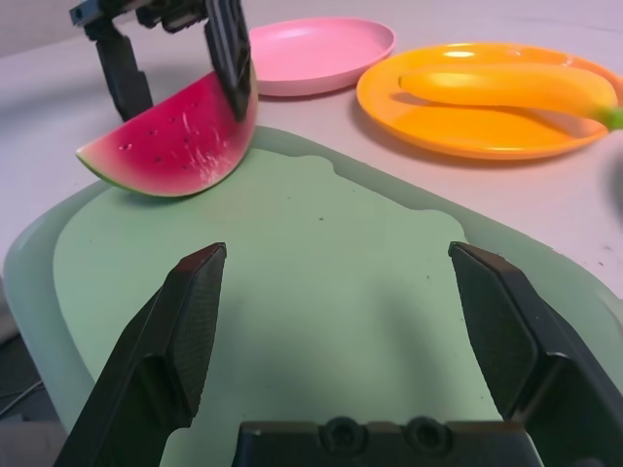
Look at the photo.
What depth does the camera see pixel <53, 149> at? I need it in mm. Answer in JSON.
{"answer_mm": 325}
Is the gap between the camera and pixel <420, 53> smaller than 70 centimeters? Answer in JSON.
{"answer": true}
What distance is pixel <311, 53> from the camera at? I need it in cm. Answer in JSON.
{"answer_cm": 41.2}
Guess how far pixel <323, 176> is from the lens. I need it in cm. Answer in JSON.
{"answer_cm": 25.7}
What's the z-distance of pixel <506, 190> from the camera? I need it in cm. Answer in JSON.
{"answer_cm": 23.4}
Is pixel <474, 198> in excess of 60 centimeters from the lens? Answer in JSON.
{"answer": false}
